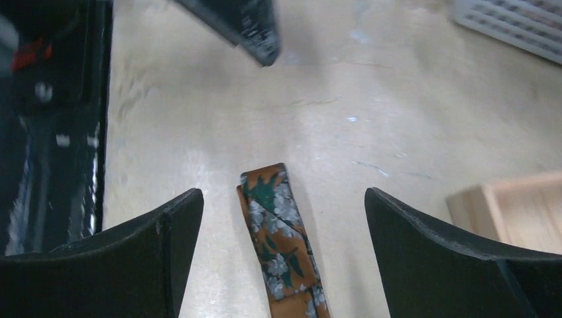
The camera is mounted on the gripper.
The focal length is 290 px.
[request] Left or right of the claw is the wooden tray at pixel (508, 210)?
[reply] right
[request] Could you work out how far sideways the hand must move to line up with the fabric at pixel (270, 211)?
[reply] 10 millimeters left
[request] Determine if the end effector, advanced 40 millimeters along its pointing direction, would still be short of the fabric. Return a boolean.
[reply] false
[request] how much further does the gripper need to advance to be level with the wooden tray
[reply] around 28 millimeters
